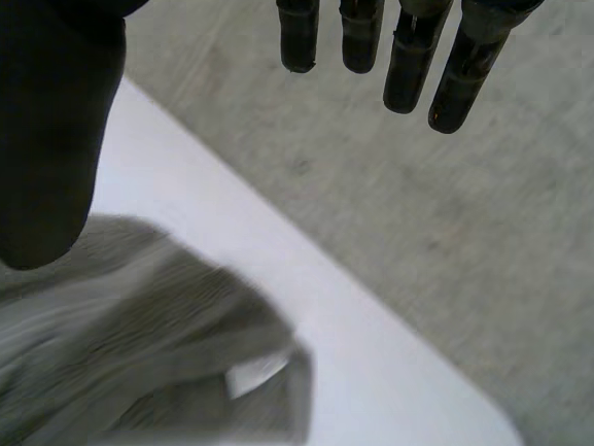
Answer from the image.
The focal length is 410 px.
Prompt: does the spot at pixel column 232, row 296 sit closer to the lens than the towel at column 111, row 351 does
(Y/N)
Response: N

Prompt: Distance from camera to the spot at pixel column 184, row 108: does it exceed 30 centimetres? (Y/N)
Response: Y

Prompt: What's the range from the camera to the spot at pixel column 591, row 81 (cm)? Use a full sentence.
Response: The camera sees the spot at pixel column 591, row 81 at a depth of 43.3 centimetres.

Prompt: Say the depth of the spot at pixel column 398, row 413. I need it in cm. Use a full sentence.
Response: The distance between the lens and the spot at pixel column 398, row 413 is 40.0 centimetres.

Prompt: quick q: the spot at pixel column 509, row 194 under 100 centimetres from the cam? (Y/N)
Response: Y

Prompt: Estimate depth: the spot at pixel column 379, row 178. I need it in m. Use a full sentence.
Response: The spot at pixel column 379, row 178 lies at roughly 0.526 metres from the camera.

